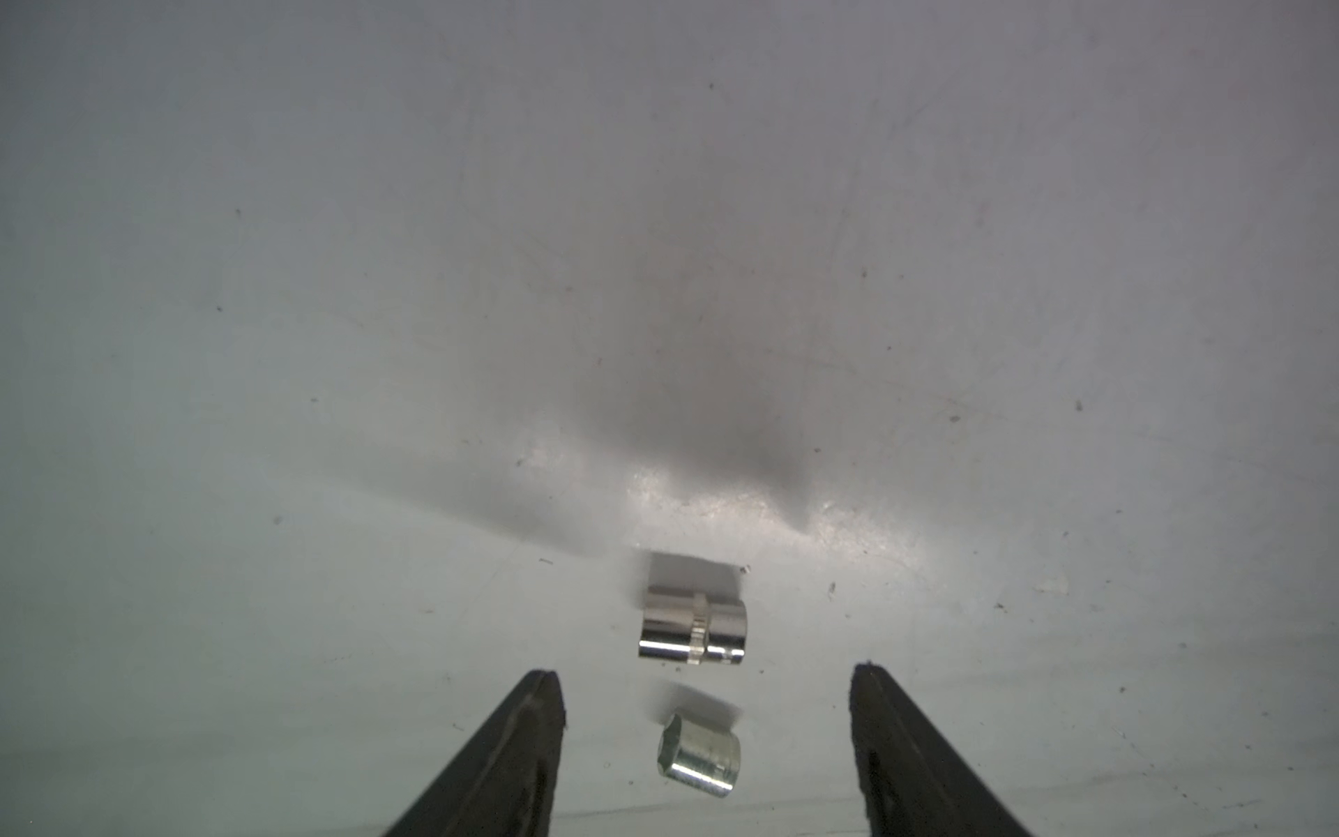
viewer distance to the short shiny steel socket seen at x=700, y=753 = 5.3 inches
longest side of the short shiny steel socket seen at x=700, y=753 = 0.9 inches
